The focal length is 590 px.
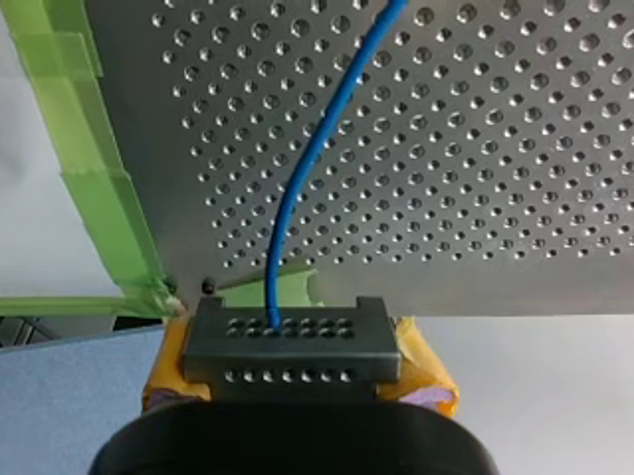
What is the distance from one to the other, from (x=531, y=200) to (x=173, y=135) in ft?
0.73

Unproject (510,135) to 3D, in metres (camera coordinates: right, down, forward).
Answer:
(0.108, -0.057, 0.346)

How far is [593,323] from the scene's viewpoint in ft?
1.82

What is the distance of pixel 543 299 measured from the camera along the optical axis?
0.45 metres

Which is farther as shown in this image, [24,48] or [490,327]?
[490,327]

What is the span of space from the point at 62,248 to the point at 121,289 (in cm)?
5.6

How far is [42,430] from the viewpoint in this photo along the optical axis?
20.68 inches

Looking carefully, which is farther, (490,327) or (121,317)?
(490,327)

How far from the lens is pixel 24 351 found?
47.4 cm

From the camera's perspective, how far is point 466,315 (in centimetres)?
46.0

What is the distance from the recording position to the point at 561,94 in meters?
0.33

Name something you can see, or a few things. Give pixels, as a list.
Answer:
- cable [308, 169]

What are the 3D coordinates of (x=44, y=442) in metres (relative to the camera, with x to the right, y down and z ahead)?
(-0.252, 0.190, 0.535)

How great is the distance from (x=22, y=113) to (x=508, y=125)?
27.7cm

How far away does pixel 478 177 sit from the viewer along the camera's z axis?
0.37 meters

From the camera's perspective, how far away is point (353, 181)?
374 mm

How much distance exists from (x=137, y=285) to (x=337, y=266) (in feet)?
0.51

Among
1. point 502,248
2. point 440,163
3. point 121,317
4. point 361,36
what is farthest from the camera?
point 121,317
